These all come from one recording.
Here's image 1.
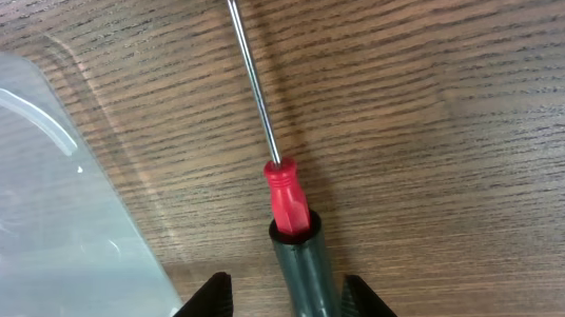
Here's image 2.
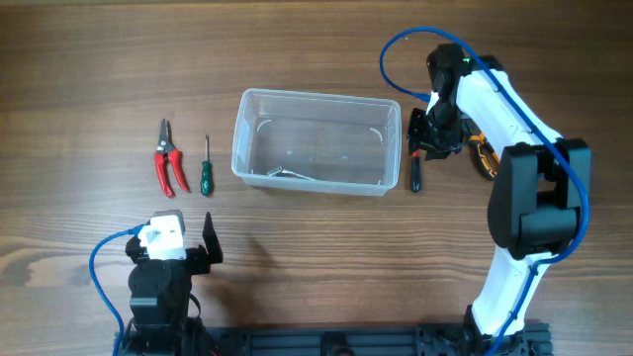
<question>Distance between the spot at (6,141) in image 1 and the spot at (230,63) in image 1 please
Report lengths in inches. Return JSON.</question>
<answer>{"answer_in": 3.5}</answer>
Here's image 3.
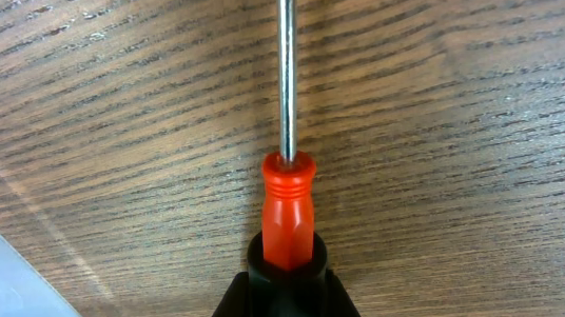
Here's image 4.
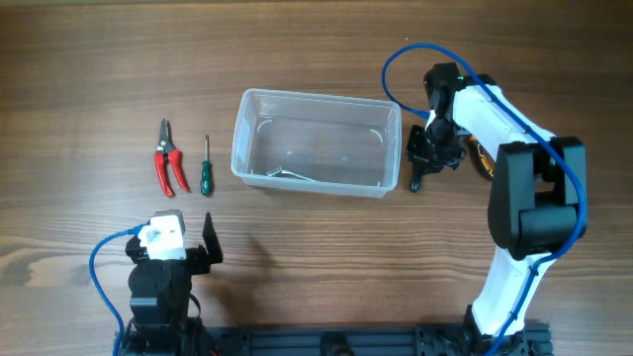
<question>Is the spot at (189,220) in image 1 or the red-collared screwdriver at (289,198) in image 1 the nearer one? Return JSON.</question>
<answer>{"answer": "red-collared screwdriver at (289,198) in image 1"}</answer>
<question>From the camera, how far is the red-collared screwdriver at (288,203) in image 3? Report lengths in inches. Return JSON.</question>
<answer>{"answer_in": 2.5}</answer>
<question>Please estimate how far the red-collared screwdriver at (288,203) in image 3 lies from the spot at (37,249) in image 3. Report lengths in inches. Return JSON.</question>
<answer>{"answer_in": 3.2}</answer>
